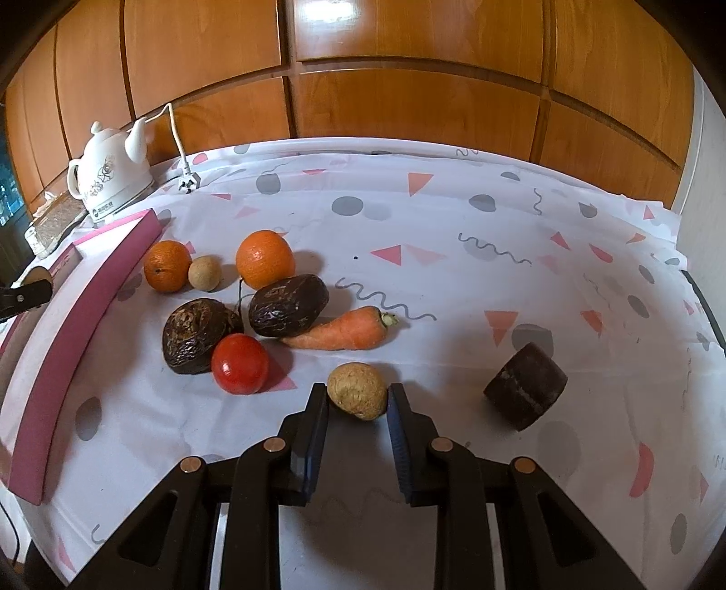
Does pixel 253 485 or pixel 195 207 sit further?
pixel 195 207

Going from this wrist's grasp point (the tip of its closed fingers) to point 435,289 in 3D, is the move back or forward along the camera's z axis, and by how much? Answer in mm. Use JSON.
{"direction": "forward", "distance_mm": 51}

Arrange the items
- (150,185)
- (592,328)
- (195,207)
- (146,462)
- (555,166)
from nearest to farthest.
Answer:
(146,462), (592,328), (195,207), (555,166), (150,185)

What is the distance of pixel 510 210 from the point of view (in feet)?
0.817

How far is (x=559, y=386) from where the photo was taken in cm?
9.3

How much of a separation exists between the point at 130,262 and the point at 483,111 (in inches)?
18.90

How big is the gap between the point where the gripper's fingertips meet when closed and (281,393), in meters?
0.038

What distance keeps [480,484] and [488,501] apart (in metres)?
0.014

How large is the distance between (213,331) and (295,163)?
303 millimetres

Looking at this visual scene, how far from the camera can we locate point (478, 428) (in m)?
0.115

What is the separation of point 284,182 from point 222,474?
289 mm

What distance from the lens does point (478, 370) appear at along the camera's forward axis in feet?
0.448

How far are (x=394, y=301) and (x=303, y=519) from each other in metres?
0.132

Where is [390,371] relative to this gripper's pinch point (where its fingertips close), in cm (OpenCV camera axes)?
(1.6, -0.9, 0.9)

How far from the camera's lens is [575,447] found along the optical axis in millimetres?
99

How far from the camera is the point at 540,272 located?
0.634 ft

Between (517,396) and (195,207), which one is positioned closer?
(517,396)

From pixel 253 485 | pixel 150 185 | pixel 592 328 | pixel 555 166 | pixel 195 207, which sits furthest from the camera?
pixel 150 185

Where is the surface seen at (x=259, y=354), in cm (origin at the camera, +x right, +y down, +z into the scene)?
(-4.6, 1.8, 12.5)

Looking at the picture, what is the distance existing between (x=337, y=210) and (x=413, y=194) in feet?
0.266

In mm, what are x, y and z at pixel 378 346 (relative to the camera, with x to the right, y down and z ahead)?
(12, 16, 149)

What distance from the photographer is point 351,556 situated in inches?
3.09

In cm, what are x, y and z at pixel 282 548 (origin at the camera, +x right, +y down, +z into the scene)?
(-2.9, 9.1, 7.9)

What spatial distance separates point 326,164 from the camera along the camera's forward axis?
1.089ft

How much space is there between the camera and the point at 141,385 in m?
0.126

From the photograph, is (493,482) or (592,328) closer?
(493,482)

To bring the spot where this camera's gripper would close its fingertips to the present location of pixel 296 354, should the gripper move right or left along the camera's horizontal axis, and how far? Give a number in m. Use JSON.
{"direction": "left", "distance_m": 0.033}
